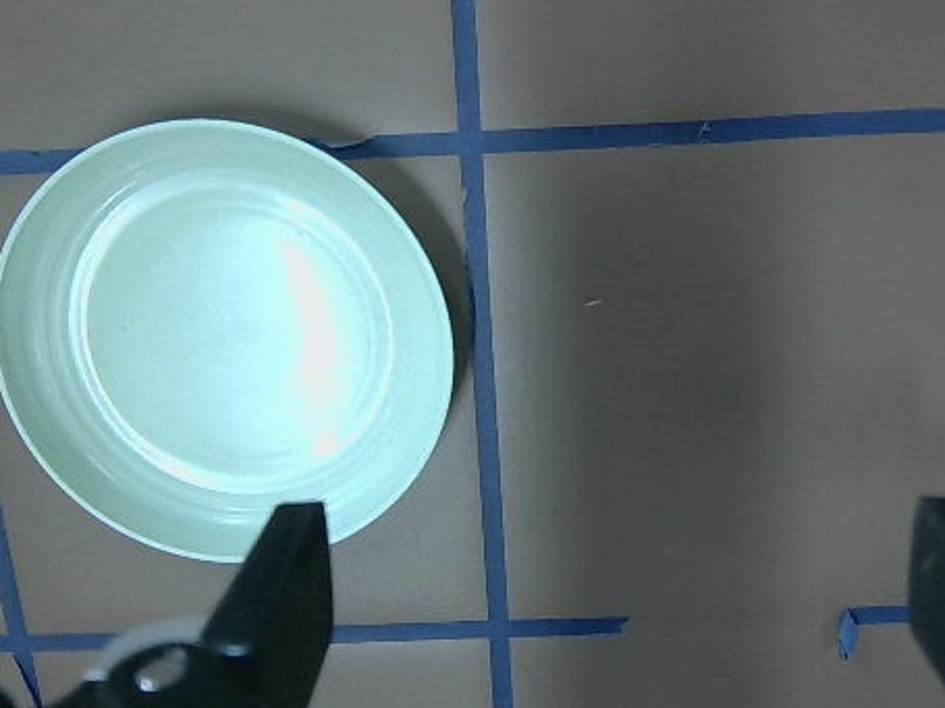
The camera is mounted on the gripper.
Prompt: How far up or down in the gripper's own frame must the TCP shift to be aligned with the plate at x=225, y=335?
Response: 1.5 inches down

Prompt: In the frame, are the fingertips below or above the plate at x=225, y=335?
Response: below

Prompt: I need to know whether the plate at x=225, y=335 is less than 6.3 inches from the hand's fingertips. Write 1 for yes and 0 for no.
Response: 0

